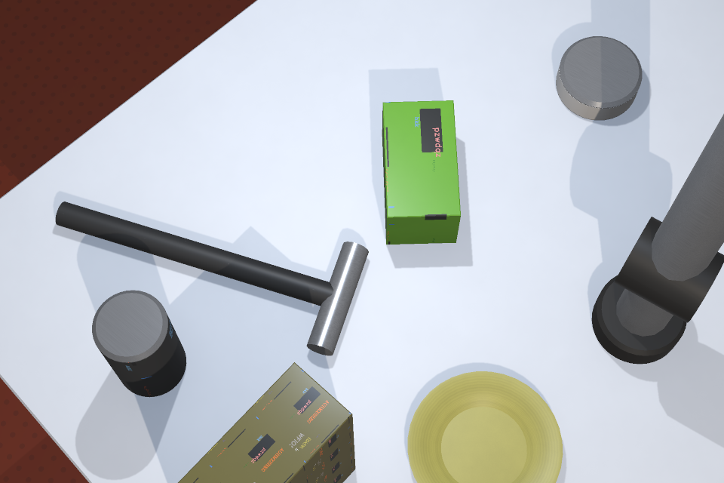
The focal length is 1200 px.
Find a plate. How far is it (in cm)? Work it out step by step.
Position in the image: (484, 433)
Opposite edges: (409, 427), (559, 427)
Span in the image = 559 - 409 = 150 px
Physical span ≈ 13.8 cm
Depth = focal length * physical span / span in the image = 1200 * 13.8 / 150 = 110.4 cm
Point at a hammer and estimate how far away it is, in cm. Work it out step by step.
Position in the image: (237, 267)
Opposite edges: (62, 202), (351, 302)
Span in the image = sqrt((351 - 62)^2 + (302 - 202)^2) = 306 px
Physical span ≈ 30.5 cm
Depth = focal length * physical span / span in the image = 1200 * 30.5 / 306 = 119.6 cm
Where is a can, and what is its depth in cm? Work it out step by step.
Position in the image: (598, 78)
Opposite edges: (587, 118), (610, 38)
Span in the image = sqrt((610 - 587)^2 + (118 - 38)^2) = 83 px
Physical span ≈ 8.8 cm
Depth = focal length * physical span / span in the image = 1200 * 8.8 / 83 = 127.2 cm
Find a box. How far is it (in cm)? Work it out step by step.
Position in the image: (420, 172)
Opposite edges: (418, 101), (423, 243)
Span in the image = sqrt((423 - 418)^2 + (243 - 101)^2) = 142 px
Physical span ≈ 13.9 cm
Depth = focal length * physical span / span in the image = 1200 * 13.9 / 142 = 117.5 cm
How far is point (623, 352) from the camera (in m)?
1.126
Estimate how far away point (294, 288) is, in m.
1.154
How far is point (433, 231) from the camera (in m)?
1.166
